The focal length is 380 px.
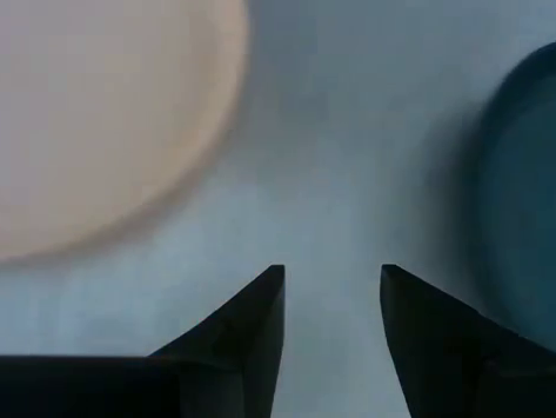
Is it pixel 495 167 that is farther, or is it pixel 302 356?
pixel 495 167

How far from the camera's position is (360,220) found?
0.545 ft

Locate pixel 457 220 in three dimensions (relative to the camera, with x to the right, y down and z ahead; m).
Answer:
(0.086, 0.006, 0.176)

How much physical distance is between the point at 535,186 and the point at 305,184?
12.2cm

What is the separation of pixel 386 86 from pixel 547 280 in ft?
0.403

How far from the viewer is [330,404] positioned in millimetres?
146

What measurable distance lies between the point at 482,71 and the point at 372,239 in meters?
0.118

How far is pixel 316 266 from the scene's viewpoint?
0.158 m

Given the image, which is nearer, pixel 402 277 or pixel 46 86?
pixel 402 277

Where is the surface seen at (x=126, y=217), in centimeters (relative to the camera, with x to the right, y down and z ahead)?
(-5.7, 0.3, 14.7)

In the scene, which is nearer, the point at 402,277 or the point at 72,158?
the point at 402,277

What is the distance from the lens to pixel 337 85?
17.9 centimetres

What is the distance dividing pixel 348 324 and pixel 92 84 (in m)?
0.142

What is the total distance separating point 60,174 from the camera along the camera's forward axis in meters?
0.146

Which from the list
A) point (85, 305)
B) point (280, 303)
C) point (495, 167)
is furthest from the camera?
point (495, 167)

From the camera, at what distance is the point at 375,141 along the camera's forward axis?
17.7 cm

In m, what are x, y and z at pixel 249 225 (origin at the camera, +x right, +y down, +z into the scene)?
(-0.011, 0.007, 0.156)

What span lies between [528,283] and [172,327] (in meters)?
0.162

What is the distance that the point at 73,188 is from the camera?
14.5 cm

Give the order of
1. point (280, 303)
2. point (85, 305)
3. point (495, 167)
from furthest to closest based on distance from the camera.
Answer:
point (495, 167), point (85, 305), point (280, 303)

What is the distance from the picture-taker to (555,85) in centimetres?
20.0

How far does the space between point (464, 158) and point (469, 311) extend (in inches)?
5.19

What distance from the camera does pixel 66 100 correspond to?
0.152m
